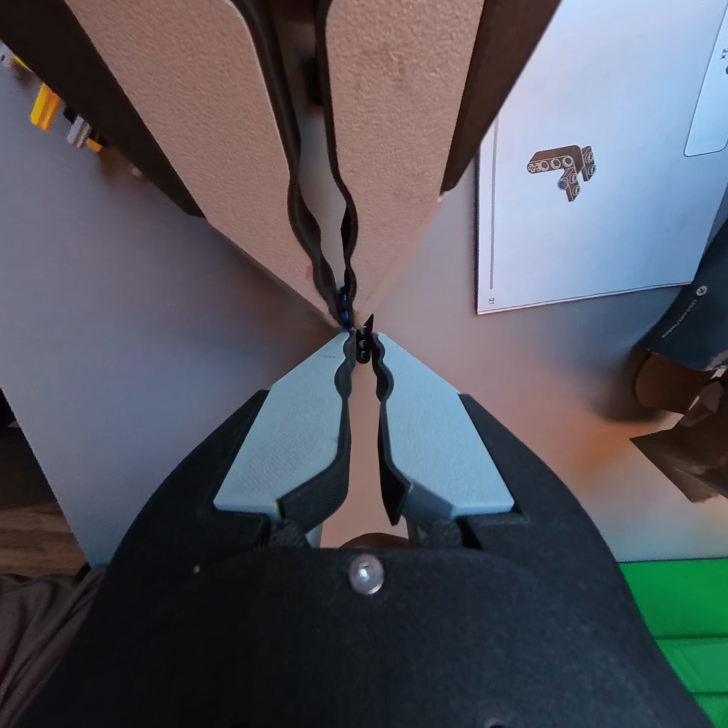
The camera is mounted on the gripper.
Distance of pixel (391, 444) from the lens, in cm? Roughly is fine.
Pixel (391, 444) sits about 8 cm away.

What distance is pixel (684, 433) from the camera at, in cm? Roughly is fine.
17 cm from the camera.

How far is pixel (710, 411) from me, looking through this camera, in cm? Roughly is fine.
Maybe 16 cm.

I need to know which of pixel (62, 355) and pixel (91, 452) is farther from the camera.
Pixel (91, 452), it's more distant.

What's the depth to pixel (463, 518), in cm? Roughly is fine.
About 6 cm from the camera.

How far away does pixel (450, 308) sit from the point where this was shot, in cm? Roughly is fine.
Somewhere near 16 cm.

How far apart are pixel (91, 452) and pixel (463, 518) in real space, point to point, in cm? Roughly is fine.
About 24 cm apart.

